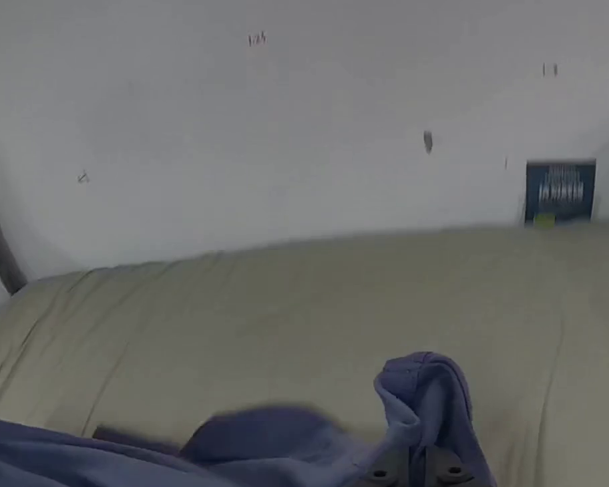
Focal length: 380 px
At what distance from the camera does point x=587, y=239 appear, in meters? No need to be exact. 0.52 m.
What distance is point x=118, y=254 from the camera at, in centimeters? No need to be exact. 117 cm.
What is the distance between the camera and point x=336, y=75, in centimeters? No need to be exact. 77 cm.
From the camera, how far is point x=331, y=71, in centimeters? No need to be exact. 77 cm.
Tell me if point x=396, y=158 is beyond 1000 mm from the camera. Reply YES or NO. NO.
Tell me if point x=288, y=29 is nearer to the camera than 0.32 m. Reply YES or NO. NO.
